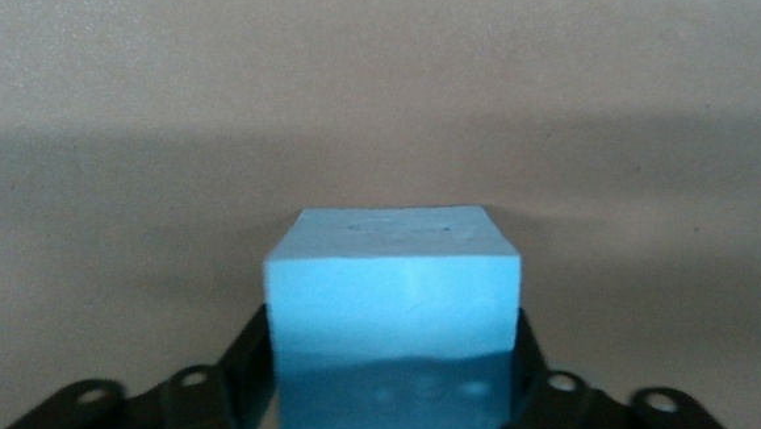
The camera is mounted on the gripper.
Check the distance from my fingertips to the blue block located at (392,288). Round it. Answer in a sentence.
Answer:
The blue block located at (392,288) sits 5 cm from the gripper's fingertips.
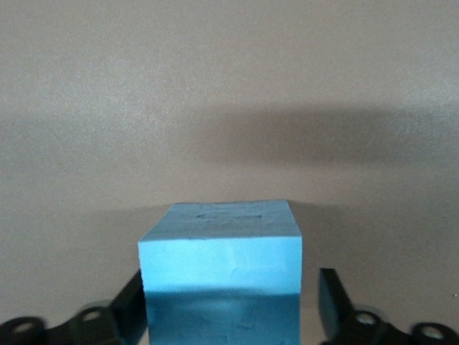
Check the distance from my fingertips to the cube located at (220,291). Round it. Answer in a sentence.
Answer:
The cube located at (220,291) sits 5 cm from the gripper's fingertips.
